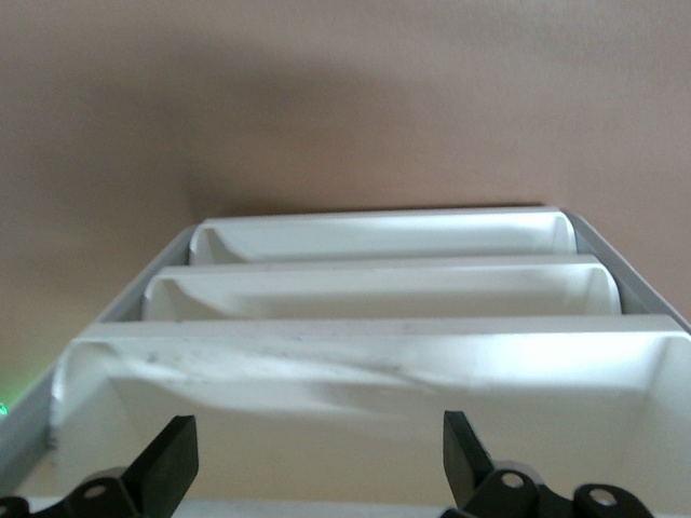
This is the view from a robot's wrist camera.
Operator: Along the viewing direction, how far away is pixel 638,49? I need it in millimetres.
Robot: approximately 238 millimetres
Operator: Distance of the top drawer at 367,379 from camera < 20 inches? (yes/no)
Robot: yes
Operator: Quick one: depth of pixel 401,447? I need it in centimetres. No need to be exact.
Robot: approximately 20 centimetres
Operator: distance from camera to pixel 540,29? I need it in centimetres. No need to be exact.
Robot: approximately 24 centimetres
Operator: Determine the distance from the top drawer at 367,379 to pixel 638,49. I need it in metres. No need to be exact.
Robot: approximately 0.24 metres
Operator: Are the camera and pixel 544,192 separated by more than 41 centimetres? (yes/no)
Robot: no
